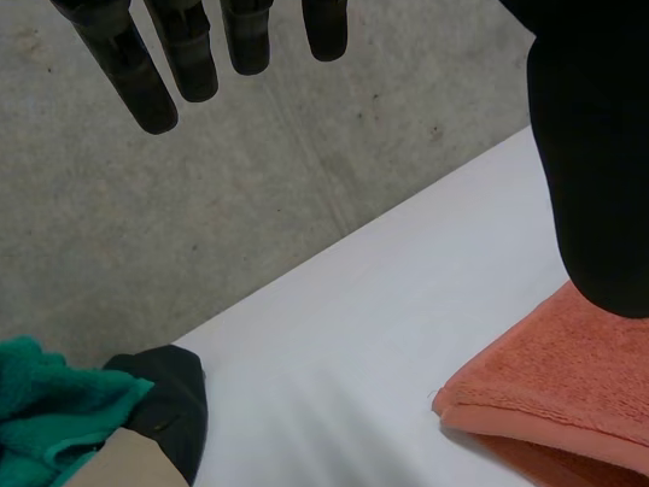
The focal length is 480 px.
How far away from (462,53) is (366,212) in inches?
12.03

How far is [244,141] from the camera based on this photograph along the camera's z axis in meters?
0.66

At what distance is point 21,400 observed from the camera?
0.38 metres

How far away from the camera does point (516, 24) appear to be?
0.78 meters

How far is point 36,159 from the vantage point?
0.58 m

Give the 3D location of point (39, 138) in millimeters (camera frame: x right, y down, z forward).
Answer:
(-342, -127, 575)

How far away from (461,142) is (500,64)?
0.493ft

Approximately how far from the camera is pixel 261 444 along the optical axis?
1.193ft

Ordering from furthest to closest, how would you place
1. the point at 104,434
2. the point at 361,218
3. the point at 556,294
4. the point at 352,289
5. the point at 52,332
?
1. the point at 361,218
2. the point at 52,332
3. the point at 352,289
4. the point at 104,434
5. the point at 556,294

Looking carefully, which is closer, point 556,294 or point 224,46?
point 556,294

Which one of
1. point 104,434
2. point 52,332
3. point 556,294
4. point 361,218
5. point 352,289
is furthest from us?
point 361,218

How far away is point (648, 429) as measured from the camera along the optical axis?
0.20m

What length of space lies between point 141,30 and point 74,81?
0.339ft

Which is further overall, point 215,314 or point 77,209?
point 215,314

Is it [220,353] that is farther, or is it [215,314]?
[215,314]

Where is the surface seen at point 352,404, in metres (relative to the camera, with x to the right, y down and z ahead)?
(0.022, 0.122, 0.357)

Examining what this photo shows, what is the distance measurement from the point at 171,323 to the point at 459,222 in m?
0.41

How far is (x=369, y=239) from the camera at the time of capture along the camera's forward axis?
67.1cm

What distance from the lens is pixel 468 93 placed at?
77.3 cm

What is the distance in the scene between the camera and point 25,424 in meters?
0.38

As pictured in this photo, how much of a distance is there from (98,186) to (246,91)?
0.23 meters

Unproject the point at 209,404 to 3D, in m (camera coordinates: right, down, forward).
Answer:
(-0.110, 0.154, 0.456)

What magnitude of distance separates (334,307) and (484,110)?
1.559 ft
